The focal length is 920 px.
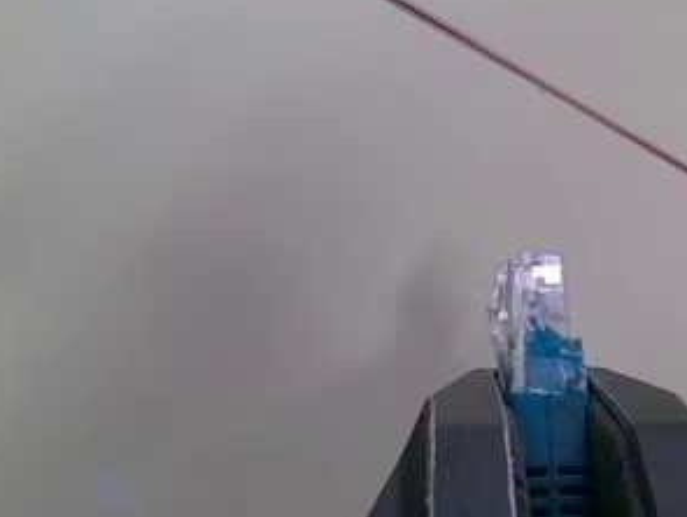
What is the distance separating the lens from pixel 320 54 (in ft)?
0.544

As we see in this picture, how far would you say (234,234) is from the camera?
0.136 meters

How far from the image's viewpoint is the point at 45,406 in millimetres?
114

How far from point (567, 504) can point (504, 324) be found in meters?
0.023

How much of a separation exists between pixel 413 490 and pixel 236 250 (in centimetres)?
7.0

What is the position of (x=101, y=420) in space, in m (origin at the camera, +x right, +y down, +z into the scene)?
(-0.030, 0.020, 0.114)

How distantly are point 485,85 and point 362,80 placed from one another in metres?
0.024

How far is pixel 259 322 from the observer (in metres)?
0.128

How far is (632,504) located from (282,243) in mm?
80

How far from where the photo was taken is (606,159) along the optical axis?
169mm

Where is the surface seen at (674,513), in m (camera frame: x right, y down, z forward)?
(0.024, 0.019, 0.065)

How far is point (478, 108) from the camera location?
0.551ft

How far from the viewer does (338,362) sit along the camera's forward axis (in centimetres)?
12.6

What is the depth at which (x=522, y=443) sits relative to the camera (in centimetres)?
8.2

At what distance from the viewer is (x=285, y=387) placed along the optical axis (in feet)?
0.400

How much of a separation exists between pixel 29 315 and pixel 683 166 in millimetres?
120

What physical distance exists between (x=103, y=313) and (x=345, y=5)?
81mm

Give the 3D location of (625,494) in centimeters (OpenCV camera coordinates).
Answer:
(2.2, 1.8, 6.8)
